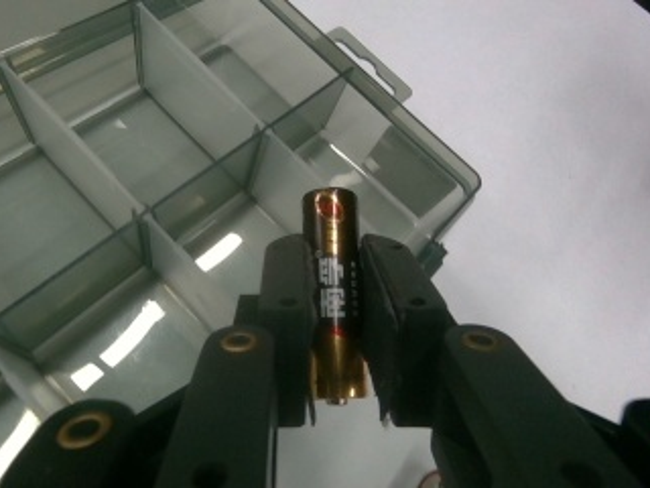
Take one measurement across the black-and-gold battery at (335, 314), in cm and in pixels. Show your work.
Physical size ≈ 4.4 cm
Endpoints: (328, 188), (340, 403)
Apparent size = √((340 - 328)² + (403 - 188)²) = 215 px
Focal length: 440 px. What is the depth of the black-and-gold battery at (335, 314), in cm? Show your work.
Depth = focal length × physical size / apparent size = 440 × 4.4 / 215 = 9.0 cm
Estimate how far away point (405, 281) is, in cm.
8.0
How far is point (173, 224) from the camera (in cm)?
14.6
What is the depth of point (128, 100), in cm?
17.9
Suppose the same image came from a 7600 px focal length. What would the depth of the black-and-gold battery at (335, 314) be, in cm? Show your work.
Depth = focal length × physical size / apparent size = 7600 × 4.4 / 215 = 155.5 cm
